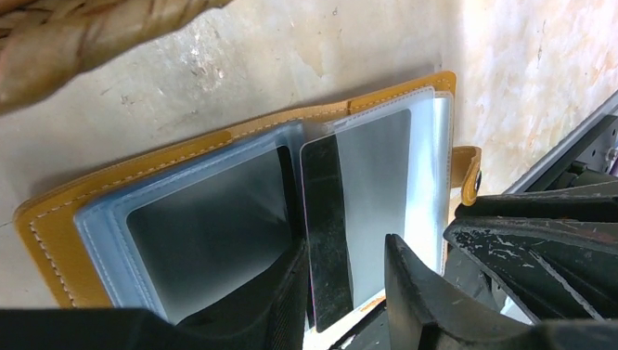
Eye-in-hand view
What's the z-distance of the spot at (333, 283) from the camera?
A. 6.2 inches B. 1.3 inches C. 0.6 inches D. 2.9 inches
A

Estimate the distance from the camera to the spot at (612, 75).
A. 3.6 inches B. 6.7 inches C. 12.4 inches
C

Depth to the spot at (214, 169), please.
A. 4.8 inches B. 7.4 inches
A

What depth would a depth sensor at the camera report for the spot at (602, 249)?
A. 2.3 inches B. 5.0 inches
B

